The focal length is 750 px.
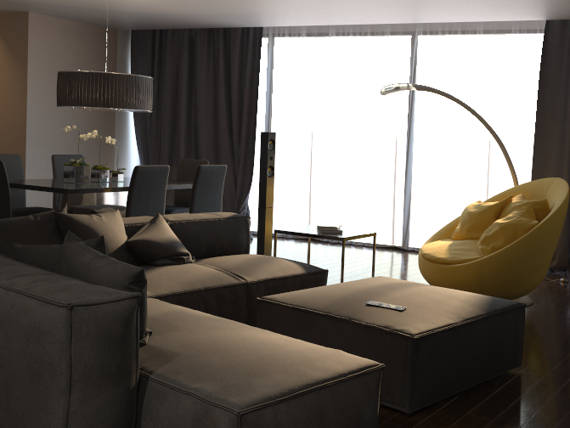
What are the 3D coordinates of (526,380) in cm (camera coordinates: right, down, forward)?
(128, 89, 389)

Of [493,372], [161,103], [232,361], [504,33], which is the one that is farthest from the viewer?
[161,103]

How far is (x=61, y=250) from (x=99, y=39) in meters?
6.86

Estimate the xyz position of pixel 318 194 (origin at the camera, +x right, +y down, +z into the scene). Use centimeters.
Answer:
(40, -23, 893)

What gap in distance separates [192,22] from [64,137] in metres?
2.07

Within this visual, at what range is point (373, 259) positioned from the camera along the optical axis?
18.1 ft

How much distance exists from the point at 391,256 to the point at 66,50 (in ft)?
14.9

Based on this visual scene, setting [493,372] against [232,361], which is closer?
[232,361]

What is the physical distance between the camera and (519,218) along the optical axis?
5.39 meters

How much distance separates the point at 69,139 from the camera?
9.34 metres

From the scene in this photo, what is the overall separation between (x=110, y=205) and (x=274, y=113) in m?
2.86

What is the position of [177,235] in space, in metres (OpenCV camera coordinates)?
(-0.69, 0.14, 5.04)

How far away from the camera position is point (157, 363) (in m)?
2.83

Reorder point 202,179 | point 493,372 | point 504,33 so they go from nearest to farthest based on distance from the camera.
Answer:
1. point 493,372
2. point 202,179
3. point 504,33

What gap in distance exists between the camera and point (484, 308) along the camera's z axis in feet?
12.5

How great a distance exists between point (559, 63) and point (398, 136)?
2.02m

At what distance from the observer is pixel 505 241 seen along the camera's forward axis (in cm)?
536

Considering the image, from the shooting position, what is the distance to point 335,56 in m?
8.77

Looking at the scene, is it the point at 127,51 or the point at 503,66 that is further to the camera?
the point at 127,51

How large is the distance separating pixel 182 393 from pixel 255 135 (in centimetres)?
681

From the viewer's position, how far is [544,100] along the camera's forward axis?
23.5ft

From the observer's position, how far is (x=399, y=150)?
839 centimetres

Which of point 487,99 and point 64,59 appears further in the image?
point 64,59
